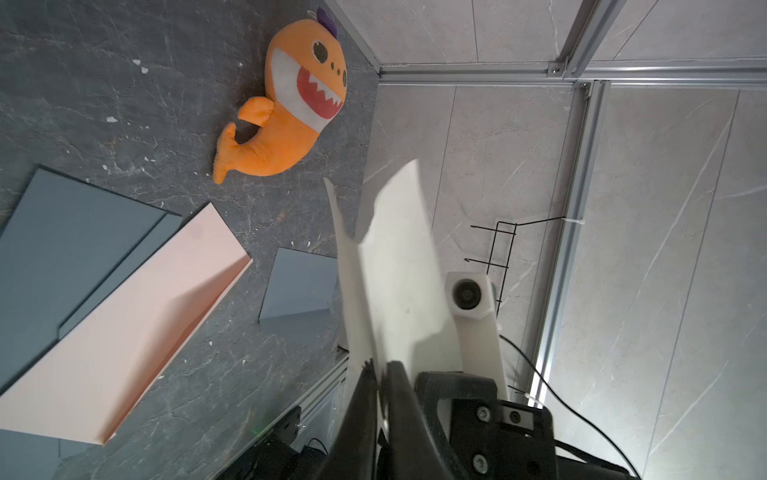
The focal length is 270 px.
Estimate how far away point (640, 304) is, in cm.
53.9
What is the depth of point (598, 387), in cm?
56.5
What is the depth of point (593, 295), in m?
0.568
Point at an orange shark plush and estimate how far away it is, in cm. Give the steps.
Position in the image: (302, 102)
Edge pixels: (251, 175), (333, 23)
Apparent size = √((333 − 251)² + (175 − 23)²) = 173 px
Real size ≈ 21.4 cm
Distance from the camera = focal length × real size ÷ apparent size = 270 × 21.4 ÷ 173 = 33.4 cm
